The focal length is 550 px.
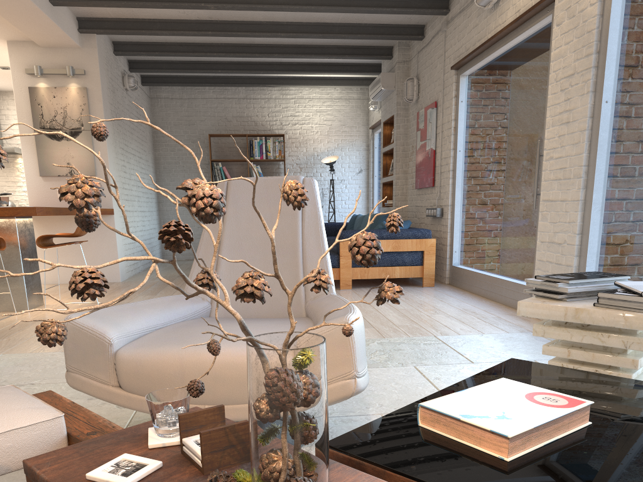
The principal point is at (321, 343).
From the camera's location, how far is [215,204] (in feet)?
1.87

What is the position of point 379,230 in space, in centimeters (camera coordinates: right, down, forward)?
(64, -124, 599)

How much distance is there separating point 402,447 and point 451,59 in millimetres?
5811

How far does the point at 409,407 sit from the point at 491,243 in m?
4.26

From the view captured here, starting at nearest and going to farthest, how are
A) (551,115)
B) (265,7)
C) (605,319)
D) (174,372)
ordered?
1. (174,372)
2. (605,319)
3. (551,115)
4. (265,7)

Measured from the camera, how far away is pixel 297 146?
10088 mm

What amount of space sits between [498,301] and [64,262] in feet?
17.3

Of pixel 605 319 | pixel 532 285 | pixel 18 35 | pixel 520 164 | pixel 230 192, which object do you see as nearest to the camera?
pixel 605 319

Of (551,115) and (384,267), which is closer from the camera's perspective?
(551,115)

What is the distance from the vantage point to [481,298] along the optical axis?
5.31 meters

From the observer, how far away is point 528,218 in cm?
455

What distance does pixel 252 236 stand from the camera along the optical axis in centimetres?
237

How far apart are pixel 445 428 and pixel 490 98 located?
483cm

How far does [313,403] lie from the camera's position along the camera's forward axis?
0.77 metres

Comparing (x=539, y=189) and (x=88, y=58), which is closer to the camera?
(x=539, y=189)

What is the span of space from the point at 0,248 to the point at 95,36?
10.7ft

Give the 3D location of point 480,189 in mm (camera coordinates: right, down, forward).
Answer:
(1594, -1541, 5483)

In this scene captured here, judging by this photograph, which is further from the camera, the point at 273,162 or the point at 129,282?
the point at 273,162

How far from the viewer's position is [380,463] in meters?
1.11

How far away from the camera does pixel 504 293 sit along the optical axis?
16.1 feet

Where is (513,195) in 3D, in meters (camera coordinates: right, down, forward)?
(1.68, -1.29, 4.79)

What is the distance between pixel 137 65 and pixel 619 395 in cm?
857

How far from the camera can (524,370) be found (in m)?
1.73
